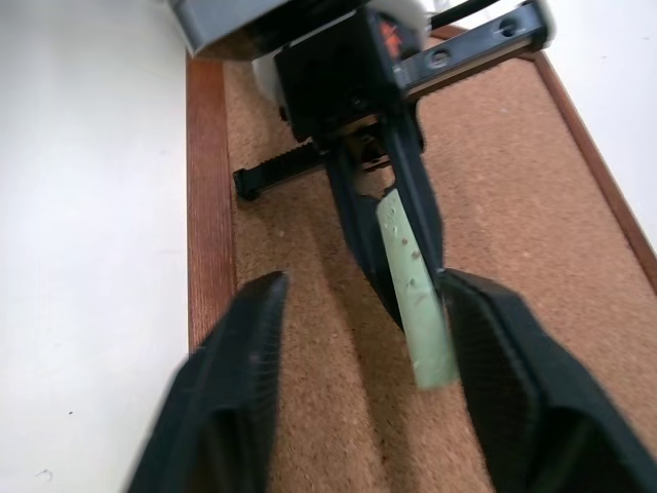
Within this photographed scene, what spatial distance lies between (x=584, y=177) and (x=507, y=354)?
0.272m

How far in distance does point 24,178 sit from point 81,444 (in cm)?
10.6

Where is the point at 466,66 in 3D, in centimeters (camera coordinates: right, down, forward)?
(4.3, -5.5, 12.1)

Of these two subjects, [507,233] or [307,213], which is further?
[507,233]

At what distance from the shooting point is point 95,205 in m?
0.167

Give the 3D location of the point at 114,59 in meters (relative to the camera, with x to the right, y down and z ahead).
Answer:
(-0.105, -0.095, 0.202)

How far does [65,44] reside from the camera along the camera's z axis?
0.195 meters

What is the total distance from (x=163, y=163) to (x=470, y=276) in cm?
14.8

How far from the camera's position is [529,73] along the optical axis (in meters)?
0.324

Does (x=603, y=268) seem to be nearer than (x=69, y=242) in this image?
No

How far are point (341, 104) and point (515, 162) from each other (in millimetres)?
183

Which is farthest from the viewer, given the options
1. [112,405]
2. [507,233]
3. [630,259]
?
[630,259]

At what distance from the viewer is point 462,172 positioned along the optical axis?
0.238m

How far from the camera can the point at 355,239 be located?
0.135 metres

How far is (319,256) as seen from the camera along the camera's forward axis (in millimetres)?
180

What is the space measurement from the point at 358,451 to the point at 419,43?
147mm

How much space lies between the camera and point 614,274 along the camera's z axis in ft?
0.802

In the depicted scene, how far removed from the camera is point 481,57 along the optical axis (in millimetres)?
119

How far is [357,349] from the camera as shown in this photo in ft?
0.544

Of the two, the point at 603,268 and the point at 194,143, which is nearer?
the point at 194,143

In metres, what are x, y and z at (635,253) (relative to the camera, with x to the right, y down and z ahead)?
(0.204, 0.004, 0.261)

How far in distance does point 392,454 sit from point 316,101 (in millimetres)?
129

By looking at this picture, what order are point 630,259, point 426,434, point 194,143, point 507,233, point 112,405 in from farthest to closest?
point 630,259 → point 507,233 → point 194,143 → point 426,434 → point 112,405
